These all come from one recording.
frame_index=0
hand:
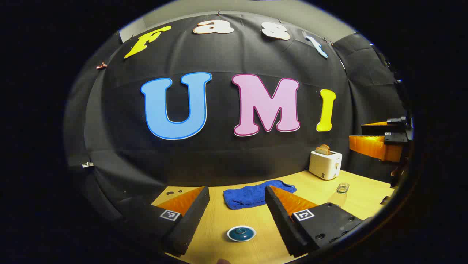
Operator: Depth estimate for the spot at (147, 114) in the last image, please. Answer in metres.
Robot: 0.398 meters
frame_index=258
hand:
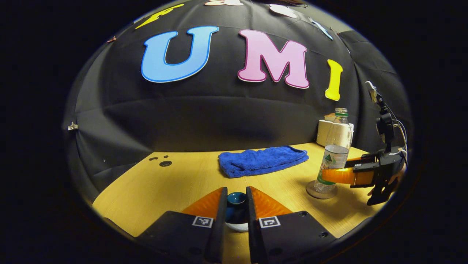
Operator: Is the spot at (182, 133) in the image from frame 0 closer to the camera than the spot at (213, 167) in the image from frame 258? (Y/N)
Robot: N
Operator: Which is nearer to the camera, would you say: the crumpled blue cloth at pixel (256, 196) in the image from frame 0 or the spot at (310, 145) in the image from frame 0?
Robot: The crumpled blue cloth at pixel (256, 196) in the image from frame 0
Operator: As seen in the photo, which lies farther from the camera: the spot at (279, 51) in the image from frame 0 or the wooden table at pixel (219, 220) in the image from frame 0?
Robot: The spot at (279, 51) in the image from frame 0
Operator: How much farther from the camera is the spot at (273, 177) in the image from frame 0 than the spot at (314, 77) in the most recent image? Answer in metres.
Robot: 0.205 meters
